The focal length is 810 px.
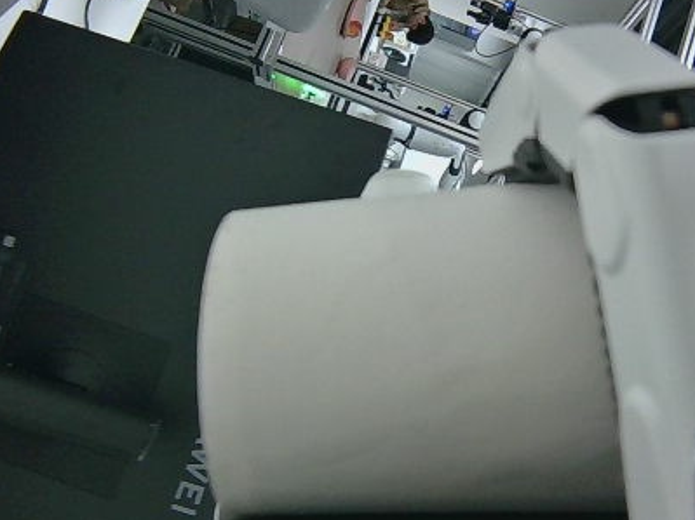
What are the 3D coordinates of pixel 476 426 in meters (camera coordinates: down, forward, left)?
(0.022, 0.106, -0.017)

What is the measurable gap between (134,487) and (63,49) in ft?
1.115

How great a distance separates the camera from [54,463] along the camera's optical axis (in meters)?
0.611

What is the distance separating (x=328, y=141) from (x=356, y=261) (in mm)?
512

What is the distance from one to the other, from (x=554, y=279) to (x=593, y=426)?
0.81 inches

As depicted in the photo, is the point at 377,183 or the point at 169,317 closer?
the point at 377,183

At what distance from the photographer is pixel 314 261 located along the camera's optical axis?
0.390 feet

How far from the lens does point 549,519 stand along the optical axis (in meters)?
0.114

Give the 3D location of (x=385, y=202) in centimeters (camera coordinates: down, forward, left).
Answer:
(-0.9, 12.7, -0.6)

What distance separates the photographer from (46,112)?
0.647 m

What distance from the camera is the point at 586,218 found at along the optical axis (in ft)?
0.324

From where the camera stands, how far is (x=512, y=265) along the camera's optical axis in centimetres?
11.2

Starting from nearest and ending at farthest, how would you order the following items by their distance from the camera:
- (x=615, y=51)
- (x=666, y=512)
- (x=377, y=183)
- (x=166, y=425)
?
(x=666, y=512)
(x=615, y=51)
(x=377, y=183)
(x=166, y=425)

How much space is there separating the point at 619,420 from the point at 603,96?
4.1 centimetres

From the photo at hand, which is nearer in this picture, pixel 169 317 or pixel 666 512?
pixel 666 512

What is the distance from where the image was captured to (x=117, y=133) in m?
0.638

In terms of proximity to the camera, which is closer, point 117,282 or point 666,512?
point 666,512

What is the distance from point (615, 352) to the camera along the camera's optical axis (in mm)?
94

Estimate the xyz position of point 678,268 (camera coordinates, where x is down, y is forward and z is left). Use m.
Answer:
(0.001, 0.085, -0.036)

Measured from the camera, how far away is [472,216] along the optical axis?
0.392ft

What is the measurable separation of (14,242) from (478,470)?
592 mm

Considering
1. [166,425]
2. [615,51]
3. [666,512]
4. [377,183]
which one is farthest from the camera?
[166,425]
